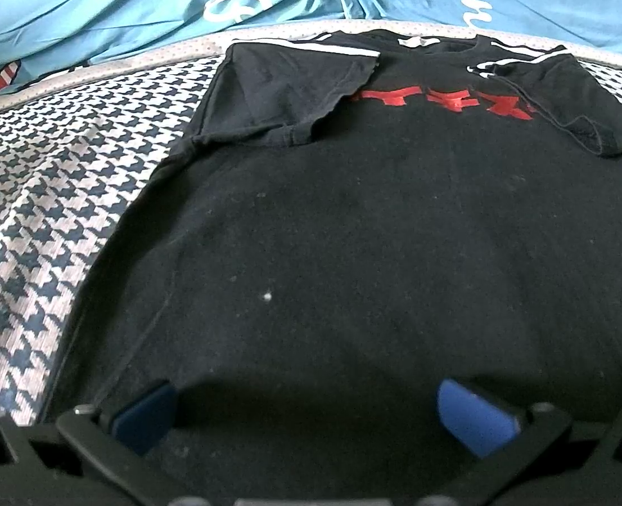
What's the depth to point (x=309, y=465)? 126 mm
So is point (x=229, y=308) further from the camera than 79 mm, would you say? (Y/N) Y
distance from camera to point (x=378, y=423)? 135 mm
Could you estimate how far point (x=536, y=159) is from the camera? 240 mm
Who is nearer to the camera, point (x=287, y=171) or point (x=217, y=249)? Point (x=217, y=249)
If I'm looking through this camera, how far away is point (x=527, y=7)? 409 mm
